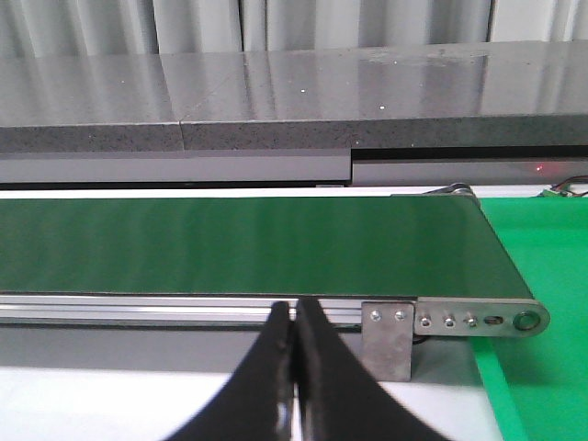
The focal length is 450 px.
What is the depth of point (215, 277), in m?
0.333
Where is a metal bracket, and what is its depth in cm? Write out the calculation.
Pixel: (387, 335)
Edges: (361, 340), (411, 343)
Apparent size = √((411 − 361)² + (343 − 340)²) = 50 px
Real size ≈ 3.4 cm
Distance = focal length × real size ÷ apparent size = 450 × 3.4 ÷ 50 = 30.6 cm
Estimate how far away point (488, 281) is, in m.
0.306
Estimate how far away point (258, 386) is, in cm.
7.6
